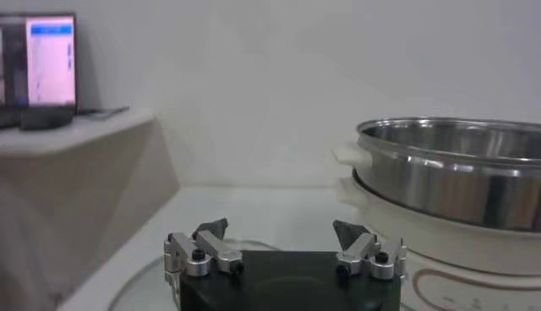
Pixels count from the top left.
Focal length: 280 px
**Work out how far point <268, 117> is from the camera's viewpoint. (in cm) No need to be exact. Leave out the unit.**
72

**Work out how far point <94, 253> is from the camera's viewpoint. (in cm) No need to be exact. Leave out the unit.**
89

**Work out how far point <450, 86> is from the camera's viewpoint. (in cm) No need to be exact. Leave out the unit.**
65

